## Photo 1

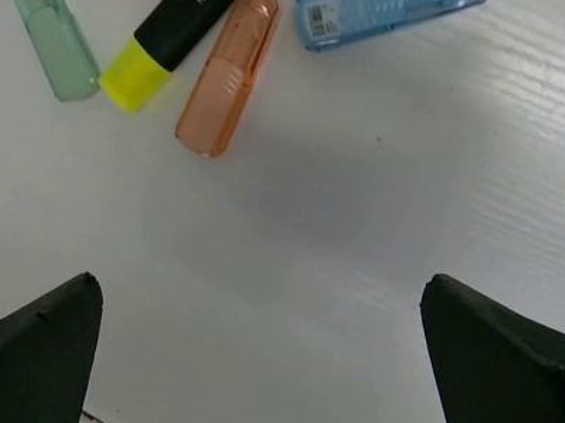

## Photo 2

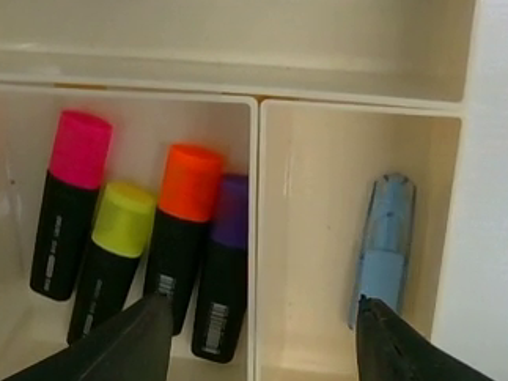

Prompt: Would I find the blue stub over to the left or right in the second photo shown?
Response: right

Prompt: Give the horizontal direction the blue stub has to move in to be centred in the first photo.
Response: left

